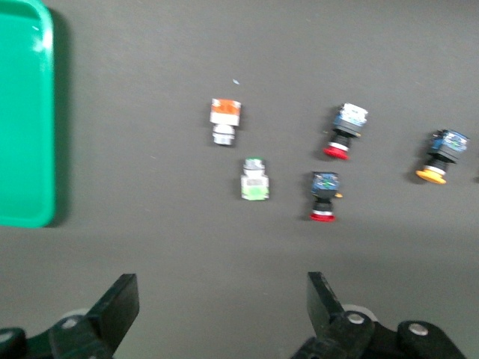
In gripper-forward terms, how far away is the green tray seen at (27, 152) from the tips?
Approximately 29.1 cm.

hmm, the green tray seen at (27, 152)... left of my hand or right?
Left!

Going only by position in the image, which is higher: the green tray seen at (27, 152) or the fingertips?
The green tray seen at (27, 152).

